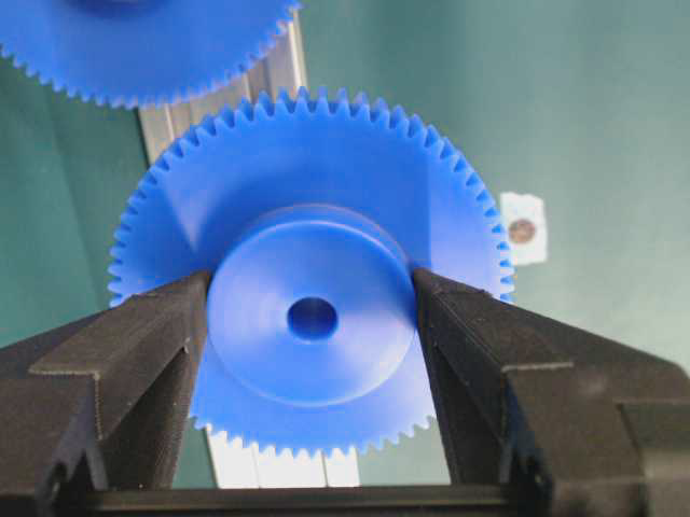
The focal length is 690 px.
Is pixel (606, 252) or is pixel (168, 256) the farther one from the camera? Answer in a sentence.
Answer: In this photo, of pixel (606, 252) and pixel (168, 256), the more distant one is pixel (606, 252).
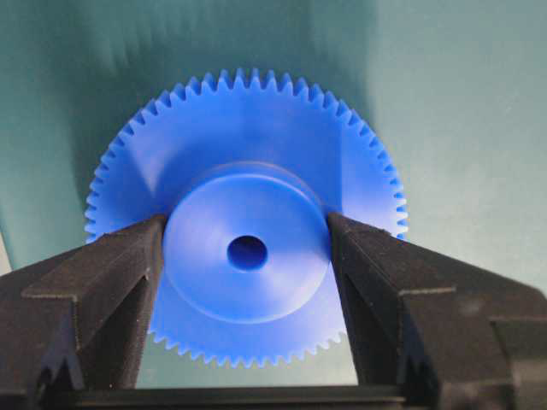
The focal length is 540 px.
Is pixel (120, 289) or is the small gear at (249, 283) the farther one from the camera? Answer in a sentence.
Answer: In this photo, of pixel (120, 289) and the small gear at (249, 283), the more distant one is the small gear at (249, 283).
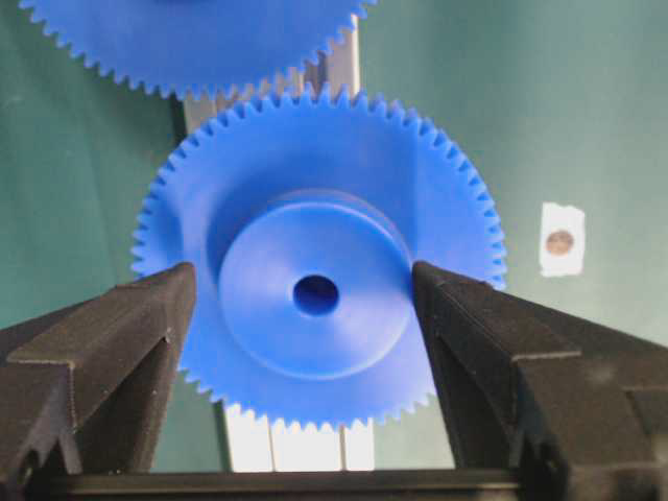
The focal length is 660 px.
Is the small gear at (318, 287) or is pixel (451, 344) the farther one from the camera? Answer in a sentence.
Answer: In this photo, of the small gear at (318, 287) and pixel (451, 344), the more distant one is the small gear at (318, 287).
